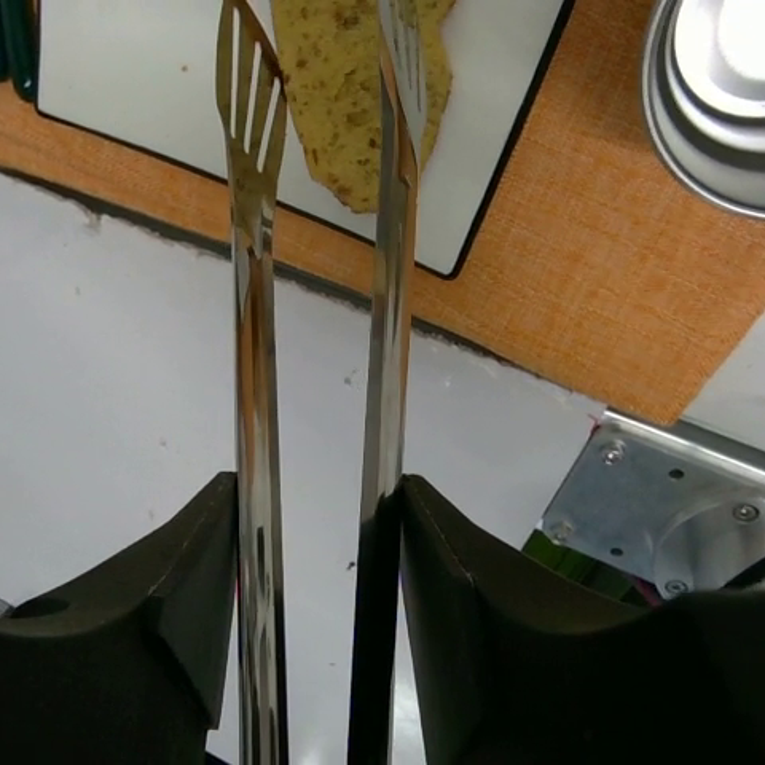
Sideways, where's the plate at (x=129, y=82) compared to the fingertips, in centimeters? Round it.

8 centimeters to the left

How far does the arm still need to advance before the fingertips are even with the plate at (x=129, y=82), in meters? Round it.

About 0.21 meters

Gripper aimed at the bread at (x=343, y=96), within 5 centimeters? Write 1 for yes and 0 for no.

1

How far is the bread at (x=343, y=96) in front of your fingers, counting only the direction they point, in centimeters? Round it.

About 14 centimeters

